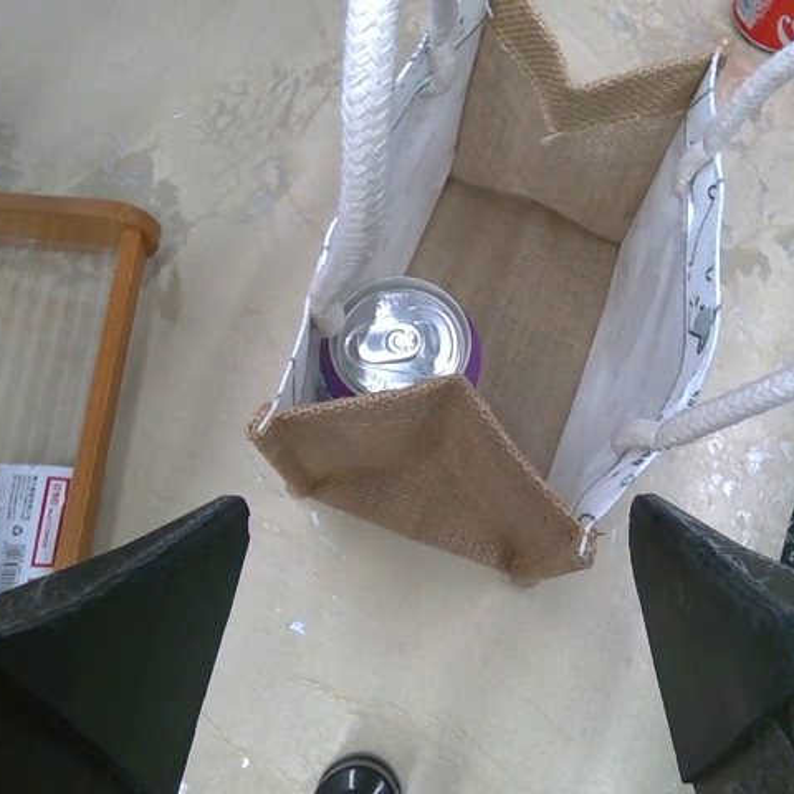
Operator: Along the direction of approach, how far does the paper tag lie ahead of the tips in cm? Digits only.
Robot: 9.3
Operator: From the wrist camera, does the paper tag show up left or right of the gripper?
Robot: left
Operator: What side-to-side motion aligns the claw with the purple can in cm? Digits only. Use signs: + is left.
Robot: +1.6
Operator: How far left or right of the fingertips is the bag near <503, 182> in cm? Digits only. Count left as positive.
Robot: -2.6
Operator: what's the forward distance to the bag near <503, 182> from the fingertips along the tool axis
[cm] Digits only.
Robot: 24.3
